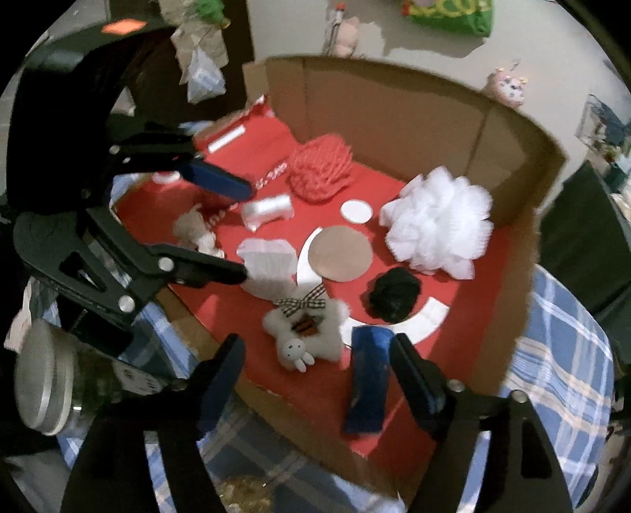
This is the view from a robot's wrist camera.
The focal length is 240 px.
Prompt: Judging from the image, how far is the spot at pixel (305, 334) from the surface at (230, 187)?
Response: Somewhere around 4.6 in.

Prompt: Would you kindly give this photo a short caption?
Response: Robot gripper over assorted soft items on red

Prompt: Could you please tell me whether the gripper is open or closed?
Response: Open

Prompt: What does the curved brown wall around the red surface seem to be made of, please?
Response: Cardboard

